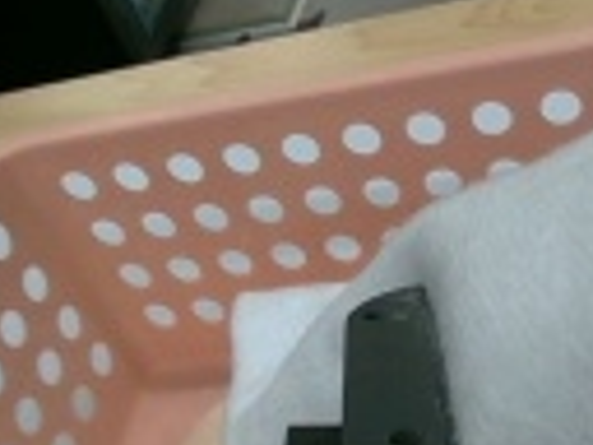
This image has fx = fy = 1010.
Less than 0.047m from the camera: is that where pixel (498, 373) is? Answer yes or no.
Answer: no
Along the viewing direction, how far away is pixel (118, 20)? A rough figure will do.
Answer: 1.65m
For this image, is the camera closer to pixel (544, 359) or not, when compared with pixel (400, 81)? Answer yes or no.
Answer: yes
What's the range from the camera to pixel (155, 122)? A rough figure will do.
Answer: 0.24m
What depth would a depth sensor at the camera report for pixel (507, 206)? A rough figure will do.
Answer: 0.09m
What distance is pixel (354, 234) from the camera at? A rough figure will do.
Answer: 0.25m
